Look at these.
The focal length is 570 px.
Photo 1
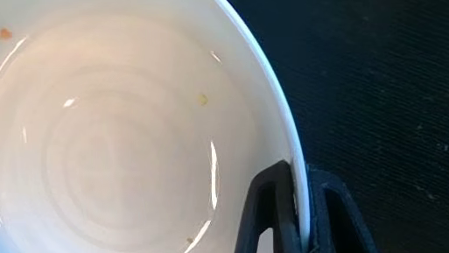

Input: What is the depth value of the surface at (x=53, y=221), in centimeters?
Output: Its depth is about 16.9 centimeters.
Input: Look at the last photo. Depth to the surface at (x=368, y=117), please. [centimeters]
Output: Looks like 15.1 centimeters.
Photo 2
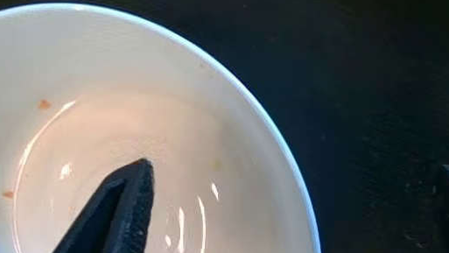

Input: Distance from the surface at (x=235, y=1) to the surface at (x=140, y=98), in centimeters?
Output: Estimated: 4.1 centimeters.
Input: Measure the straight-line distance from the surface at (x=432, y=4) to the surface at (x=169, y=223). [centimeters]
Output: It's about 10.2 centimeters.
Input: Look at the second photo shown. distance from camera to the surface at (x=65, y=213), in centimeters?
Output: I'd say 18.8 centimeters.
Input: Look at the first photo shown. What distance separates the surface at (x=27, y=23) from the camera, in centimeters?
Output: It's roughly 15.6 centimeters from the lens.
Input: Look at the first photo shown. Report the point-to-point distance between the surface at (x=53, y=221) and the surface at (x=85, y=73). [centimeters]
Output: Around 4.5 centimeters.
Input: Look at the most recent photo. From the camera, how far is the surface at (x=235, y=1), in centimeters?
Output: Its depth is about 17.6 centimeters.
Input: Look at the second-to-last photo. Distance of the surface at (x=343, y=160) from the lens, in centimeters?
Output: Around 15.4 centimeters.
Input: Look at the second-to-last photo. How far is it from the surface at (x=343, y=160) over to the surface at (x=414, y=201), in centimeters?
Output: Just about 2.2 centimeters.
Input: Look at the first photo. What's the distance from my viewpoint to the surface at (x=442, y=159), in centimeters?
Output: Roughly 14.7 centimeters.
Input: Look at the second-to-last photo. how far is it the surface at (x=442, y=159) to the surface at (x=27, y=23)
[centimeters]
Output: Looks like 11.5 centimeters.
